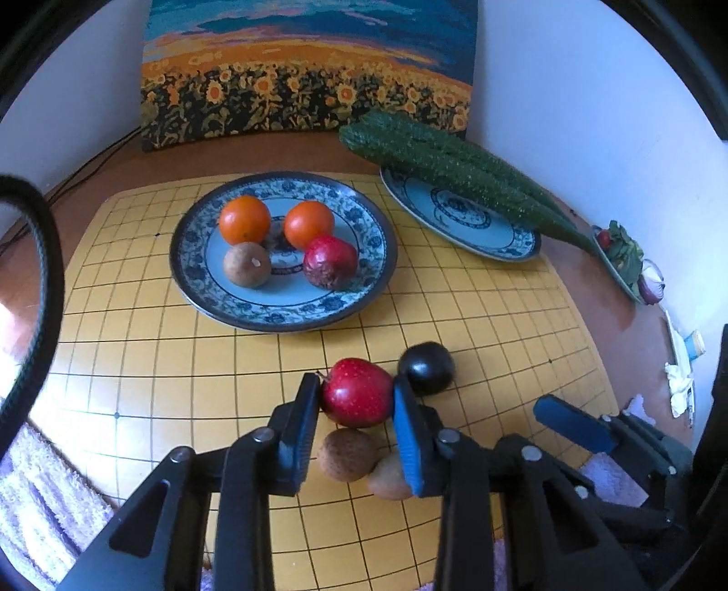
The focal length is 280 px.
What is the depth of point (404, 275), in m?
0.19
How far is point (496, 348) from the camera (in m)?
0.17
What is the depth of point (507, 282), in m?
0.21
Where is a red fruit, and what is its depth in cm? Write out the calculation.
Location: (357, 398)
Opposite edges: (322, 393), (392, 393)
Size in pixels = 392 - 322 = 70 px
Physical size ≈ 2.8 cm
Depth = focal length · physical size / size in pixels = 280 · 2.8 / 70 = 11.2 cm
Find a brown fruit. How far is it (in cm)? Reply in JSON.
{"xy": [347, 454], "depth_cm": 9.9}
